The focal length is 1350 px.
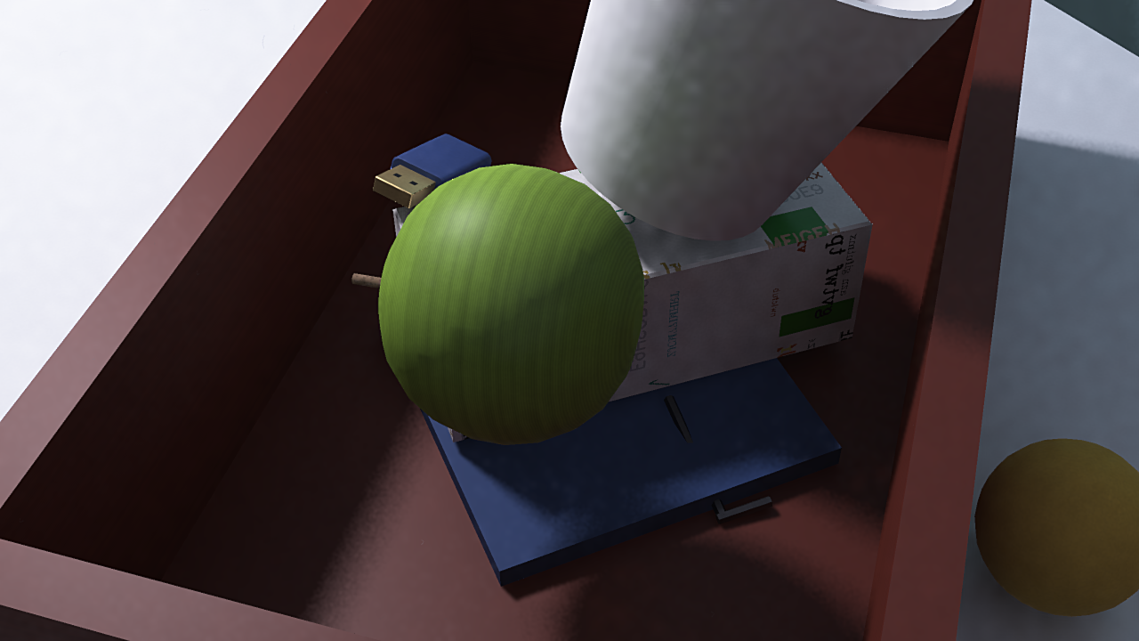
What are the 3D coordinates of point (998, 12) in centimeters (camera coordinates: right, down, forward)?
(12.4, -8.9, 39.1)

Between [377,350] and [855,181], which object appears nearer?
[377,350]

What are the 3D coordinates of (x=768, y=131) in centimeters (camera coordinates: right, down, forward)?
(4.6, -4.4, 31.1)

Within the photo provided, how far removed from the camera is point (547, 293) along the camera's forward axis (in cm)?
27.6

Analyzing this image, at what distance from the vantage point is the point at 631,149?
1.071 feet

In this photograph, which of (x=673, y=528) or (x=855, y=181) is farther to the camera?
(x=855, y=181)

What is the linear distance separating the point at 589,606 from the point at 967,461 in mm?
107

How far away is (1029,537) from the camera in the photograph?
31.4cm

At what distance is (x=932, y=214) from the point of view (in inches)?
17.25

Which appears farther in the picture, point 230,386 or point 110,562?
point 230,386

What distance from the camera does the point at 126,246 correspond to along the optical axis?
0.44 meters

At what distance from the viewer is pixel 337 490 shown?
364 mm

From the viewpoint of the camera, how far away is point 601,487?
1.163 feet

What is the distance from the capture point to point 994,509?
323 millimetres

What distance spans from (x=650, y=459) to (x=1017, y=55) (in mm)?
152

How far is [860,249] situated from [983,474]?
2.74 inches

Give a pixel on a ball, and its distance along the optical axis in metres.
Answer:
(1062, 527), 0.310 metres

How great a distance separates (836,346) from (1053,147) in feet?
0.43
